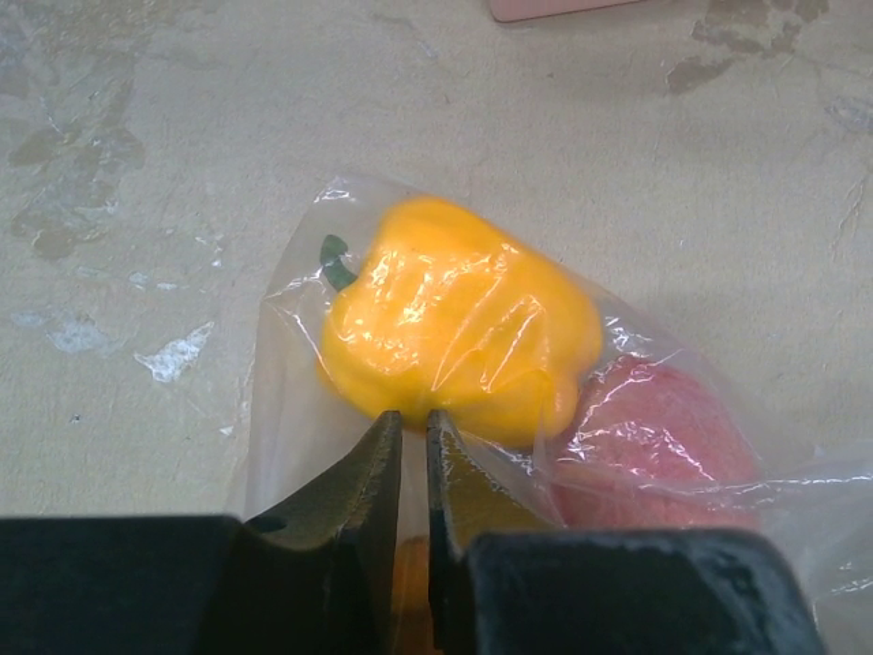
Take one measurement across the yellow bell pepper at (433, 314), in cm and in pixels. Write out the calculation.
True size ≈ 8.0 cm
Endpoints: (337, 296), (601, 348)
Size in the image = sqrt((601 - 337)^2 + (348 - 296)^2) = 269 px
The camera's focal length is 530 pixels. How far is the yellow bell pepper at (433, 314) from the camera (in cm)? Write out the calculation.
Distance from the camera = focal length * true size / size in the image = 530 * 8.0 / 269 = 15.8 cm
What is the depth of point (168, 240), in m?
0.203
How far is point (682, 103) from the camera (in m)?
0.229
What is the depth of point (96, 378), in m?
0.197
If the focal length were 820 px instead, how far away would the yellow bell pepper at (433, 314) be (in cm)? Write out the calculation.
Distance from the camera = focal length * true size / size in the image = 820 * 8.0 / 269 = 24.4 cm
